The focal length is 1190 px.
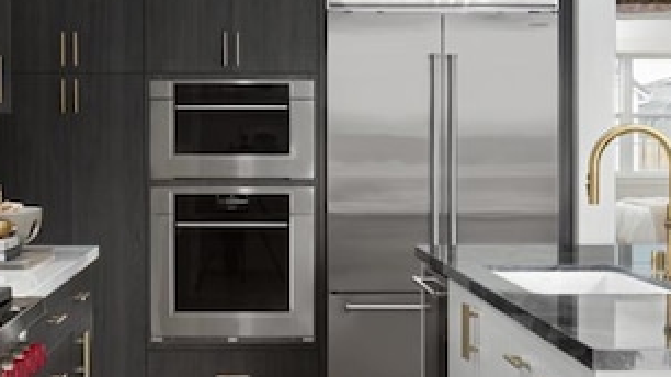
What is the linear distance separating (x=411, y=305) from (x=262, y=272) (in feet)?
2.24

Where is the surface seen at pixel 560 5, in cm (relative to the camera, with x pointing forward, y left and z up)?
(542, -100, 82)

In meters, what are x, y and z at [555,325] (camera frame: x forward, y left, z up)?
(2.31, -0.41, -0.26)

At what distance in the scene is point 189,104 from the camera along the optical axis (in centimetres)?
529

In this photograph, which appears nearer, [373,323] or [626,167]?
[373,323]

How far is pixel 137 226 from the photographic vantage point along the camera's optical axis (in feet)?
17.3

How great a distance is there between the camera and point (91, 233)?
5.28 meters

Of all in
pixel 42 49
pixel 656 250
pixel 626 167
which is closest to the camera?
pixel 656 250

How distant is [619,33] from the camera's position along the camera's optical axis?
11036mm

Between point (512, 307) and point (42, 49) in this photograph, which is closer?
point (512, 307)

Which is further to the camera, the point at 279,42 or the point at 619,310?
the point at 279,42

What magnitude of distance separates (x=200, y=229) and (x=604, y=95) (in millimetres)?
1880

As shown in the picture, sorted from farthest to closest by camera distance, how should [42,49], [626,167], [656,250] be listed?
[626,167]
[42,49]
[656,250]

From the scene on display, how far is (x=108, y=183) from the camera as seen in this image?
528 centimetres

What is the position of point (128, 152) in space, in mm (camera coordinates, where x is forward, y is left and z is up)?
(5277, 925, 161)

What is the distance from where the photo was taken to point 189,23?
5292mm

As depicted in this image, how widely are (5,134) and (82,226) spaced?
0.54 m

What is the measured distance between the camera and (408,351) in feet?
17.7

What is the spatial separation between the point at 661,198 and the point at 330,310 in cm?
589

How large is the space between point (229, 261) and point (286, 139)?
60cm

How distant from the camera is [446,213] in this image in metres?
5.39

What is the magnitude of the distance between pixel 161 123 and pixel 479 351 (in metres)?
2.44

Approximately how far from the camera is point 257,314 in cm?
534
